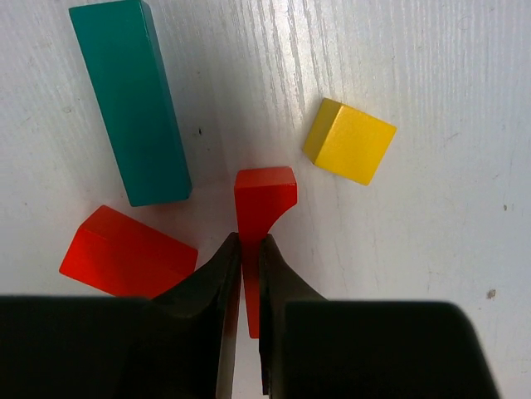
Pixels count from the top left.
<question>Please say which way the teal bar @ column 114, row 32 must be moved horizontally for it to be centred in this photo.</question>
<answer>right</answer>
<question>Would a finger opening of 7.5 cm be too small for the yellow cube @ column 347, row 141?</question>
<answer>No</answer>
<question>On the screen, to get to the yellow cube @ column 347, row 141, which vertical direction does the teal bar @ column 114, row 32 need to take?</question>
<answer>down</answer>
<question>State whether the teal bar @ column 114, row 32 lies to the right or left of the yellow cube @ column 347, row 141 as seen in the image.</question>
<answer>left</answer>
